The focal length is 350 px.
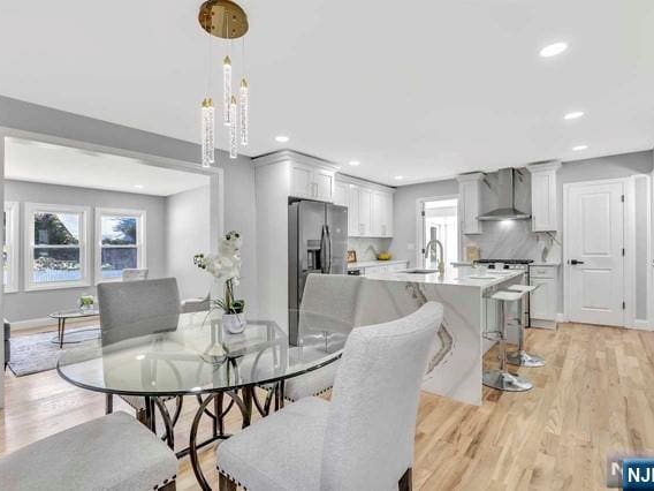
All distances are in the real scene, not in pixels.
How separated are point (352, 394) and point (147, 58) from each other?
2321mm

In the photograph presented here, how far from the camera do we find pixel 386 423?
1.02m

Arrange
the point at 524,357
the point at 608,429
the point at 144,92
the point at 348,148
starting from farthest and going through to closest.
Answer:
the point at 348,148, the point at 524,357, the point at 144,92, the point at 608,429

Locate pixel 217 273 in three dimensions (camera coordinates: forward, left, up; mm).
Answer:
(1779, 568, -145)

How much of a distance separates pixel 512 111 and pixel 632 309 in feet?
11.8

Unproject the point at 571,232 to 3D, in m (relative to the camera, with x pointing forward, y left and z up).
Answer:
(5.12, -3.58, 0.20)

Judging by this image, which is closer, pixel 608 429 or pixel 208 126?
pixel 208 126

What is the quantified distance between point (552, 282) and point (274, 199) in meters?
4.09

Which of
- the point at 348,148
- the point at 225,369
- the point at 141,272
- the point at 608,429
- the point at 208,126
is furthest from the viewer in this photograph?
the point at 141,272

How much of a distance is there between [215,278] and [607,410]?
280 cm

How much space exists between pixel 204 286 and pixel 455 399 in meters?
5.14

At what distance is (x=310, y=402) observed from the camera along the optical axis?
1506 millimetres

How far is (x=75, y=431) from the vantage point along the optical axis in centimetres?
127

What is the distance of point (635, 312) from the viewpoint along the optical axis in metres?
4.71

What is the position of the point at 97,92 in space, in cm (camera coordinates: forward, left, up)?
(259, 173, 115)

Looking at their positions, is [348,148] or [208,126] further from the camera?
[348,148]

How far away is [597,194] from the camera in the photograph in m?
4.96

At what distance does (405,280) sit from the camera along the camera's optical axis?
3.01 meters

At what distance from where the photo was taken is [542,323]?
4905 millimetres

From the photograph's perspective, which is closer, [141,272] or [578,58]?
[578,58]

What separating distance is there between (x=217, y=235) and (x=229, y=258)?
239 centimetres

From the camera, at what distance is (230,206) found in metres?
4.23

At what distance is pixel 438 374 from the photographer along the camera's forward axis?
280 cm
